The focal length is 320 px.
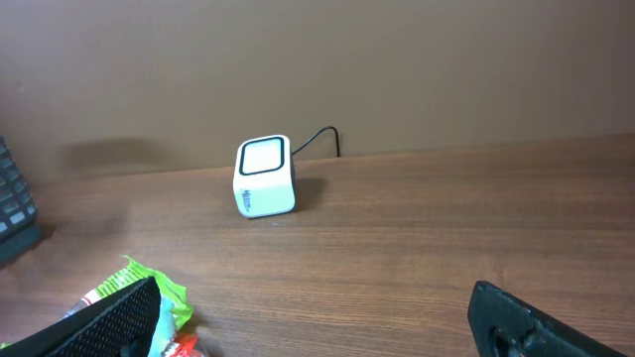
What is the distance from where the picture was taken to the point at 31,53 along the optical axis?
0.68 m

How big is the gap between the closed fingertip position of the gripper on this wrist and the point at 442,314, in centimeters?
24.1

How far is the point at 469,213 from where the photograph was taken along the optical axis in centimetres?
40.8

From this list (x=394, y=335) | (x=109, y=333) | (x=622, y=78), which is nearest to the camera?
(x=109, y=333)

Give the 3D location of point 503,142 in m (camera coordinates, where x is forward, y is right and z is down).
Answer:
(0.554, 0.328, -0.061)

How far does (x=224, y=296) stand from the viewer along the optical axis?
1.178 ft

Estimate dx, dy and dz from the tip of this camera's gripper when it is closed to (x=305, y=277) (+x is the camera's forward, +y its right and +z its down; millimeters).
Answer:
(268, -10, 78)

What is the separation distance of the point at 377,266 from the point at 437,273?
0.06m

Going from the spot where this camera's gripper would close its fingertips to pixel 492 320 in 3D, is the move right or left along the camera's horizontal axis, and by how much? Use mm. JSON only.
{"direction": "right", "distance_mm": 46}

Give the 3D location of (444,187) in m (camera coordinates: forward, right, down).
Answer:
(0.471, 0.191, 0.015)

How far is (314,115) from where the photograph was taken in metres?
0.61

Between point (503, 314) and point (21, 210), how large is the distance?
727 millimetres

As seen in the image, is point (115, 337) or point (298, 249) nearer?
point (115, 337)

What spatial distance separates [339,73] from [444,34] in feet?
0.58

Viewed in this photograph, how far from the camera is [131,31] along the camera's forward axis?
607 millimetres

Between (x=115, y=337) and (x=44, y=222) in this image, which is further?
(x=44, y=222)

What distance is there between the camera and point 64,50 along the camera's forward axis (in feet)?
2.17

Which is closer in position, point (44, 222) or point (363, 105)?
point (363, 105)

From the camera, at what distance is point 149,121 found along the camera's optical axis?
703 millimetres

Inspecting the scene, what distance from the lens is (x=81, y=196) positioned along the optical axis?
2.347 ft

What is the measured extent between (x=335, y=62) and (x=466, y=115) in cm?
24.1

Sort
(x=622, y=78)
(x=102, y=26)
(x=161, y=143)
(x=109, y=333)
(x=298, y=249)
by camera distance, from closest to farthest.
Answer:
(x=109, y=333) < (x=298, y=249) < (x=622, y=78) < (x=102, y=26) < (x=161, y=143)

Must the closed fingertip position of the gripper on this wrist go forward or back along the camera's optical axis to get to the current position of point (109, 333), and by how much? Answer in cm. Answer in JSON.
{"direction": "back", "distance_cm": 2.2}

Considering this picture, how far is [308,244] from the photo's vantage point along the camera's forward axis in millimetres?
413

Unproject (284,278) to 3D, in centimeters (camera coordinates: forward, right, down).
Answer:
(36.7, -3.4, 11.5)

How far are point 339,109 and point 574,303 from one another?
433 mm

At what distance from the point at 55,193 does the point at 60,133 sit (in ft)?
0.48
